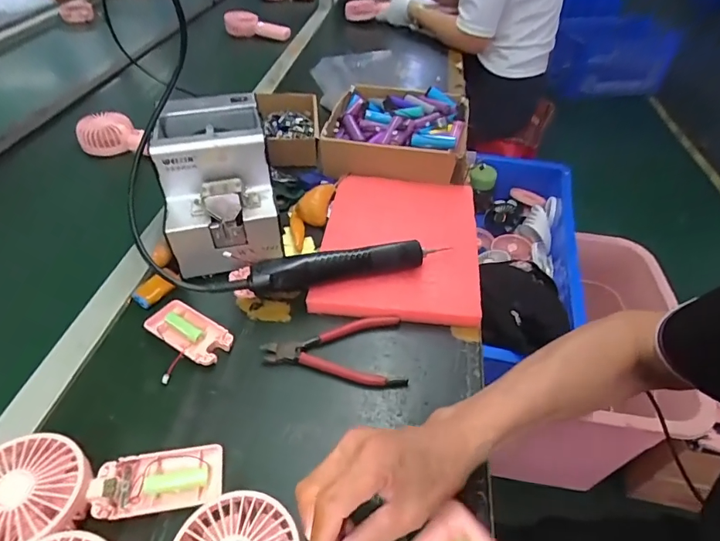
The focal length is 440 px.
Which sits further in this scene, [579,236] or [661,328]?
[579,236]

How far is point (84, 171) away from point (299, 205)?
40.0cm

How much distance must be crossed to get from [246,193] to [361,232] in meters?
0.238

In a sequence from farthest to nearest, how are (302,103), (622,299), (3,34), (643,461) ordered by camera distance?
(3,34), (622,299), (643,461), (302,103)

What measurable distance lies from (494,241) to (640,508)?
0.655 m

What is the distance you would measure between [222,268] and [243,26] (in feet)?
2.611

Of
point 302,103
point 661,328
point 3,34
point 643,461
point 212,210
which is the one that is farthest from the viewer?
point 3,34

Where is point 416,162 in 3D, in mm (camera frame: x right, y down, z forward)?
(82, -155, 634)

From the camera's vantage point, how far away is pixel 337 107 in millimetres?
809

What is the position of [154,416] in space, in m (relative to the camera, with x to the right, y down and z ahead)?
(-0.194, 0.138, 0.414)

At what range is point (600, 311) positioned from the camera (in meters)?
1.050

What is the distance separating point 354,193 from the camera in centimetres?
66.4

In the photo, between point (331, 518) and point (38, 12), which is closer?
point (331, 518)

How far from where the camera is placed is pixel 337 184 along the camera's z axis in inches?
25.84

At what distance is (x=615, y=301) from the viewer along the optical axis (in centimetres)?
104.0

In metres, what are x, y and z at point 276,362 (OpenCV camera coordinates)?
(-0.085, 0.094, 0.450)

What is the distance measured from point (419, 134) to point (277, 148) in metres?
0.219

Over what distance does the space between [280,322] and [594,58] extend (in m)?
1.992

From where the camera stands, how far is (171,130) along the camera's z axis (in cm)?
53.9

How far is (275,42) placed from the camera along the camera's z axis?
1128mm

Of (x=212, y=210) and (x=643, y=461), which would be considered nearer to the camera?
(x=212, y=210)

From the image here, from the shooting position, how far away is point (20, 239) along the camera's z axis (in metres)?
0.669

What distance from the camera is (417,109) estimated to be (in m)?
0.709
